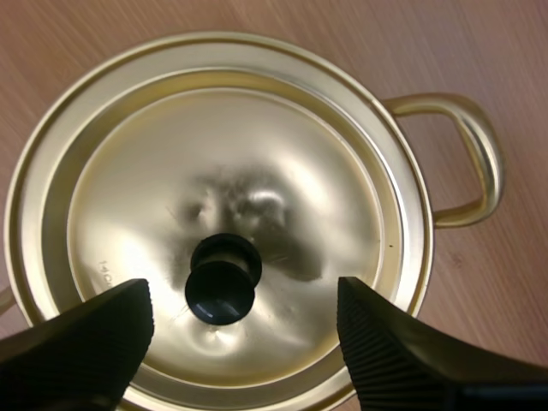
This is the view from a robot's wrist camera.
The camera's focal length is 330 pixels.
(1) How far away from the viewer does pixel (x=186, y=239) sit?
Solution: It's roughly 0.142 metres from the lens.
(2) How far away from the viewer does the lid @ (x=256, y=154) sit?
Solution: It's roughly 0.135 metres from the lens.
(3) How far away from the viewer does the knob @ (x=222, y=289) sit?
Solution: It's roughly 0.112 metres from the lens.
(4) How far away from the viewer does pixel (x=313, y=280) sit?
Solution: It's roughly 0.146 metres from the lens.
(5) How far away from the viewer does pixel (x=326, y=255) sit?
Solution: It's roughly 0.145 metres from the lens.
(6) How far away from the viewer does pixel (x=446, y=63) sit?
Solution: It's roughly 0.190 metres from the lens.
